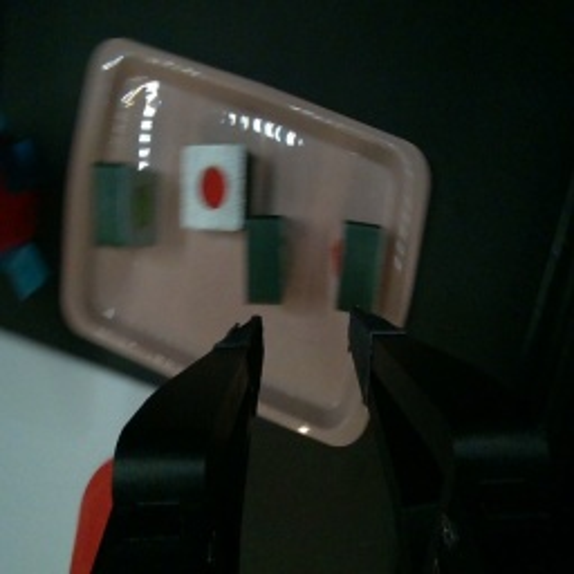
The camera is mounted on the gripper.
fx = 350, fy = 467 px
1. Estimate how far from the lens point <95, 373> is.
The depth is 30.2 centimeters.
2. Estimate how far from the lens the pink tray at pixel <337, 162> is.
The depth is 25.6 centimeters.
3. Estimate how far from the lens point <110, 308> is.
The depth is 28.8 centimeters.
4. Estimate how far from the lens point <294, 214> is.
The depth is 26.3 centimeters.
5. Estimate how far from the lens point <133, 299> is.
The depth is 28.5 centimeters.
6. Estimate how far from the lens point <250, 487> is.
The depth is 28.8 centimeters.
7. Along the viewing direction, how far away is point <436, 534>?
Close to 8.2 centimeters.
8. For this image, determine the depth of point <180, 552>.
Maybe 6.5 centimeters.
